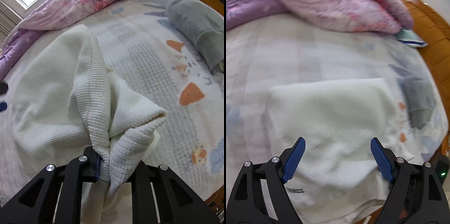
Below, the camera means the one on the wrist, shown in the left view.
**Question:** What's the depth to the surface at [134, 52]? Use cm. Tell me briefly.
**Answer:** Relative to the camera, the surface at [134, 52] sits at a depth of 23 centimeters.

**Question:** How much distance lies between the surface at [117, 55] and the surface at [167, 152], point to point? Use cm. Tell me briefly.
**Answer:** Measured in 3D, the distance from the surface at [117, 55] to the surface at [167, 152] is 24 centimeters.

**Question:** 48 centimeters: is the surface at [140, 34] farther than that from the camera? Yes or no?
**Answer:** No.

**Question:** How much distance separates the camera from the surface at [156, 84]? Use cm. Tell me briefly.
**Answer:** The camera sees the surface at [156, 84] at a depth of 20 centimeters.

